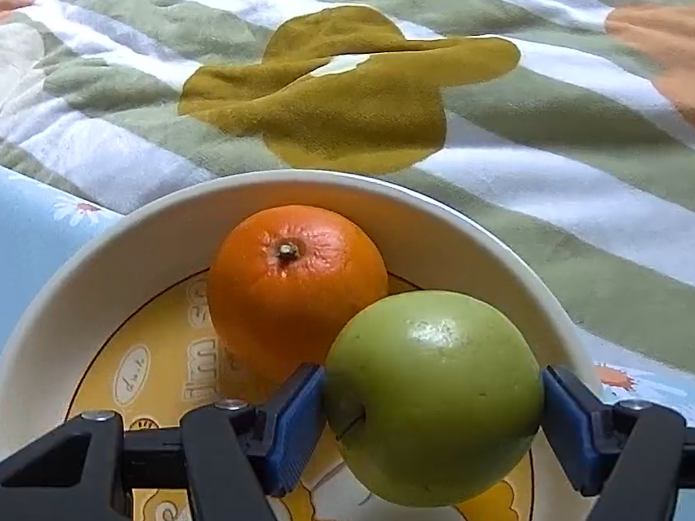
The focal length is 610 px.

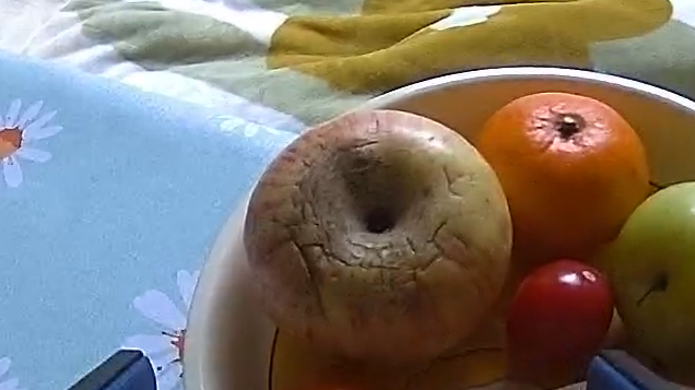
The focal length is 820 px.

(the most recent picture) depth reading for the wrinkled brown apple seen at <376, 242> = 20.6 centimetres
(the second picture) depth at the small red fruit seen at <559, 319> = 22.0 centimetres
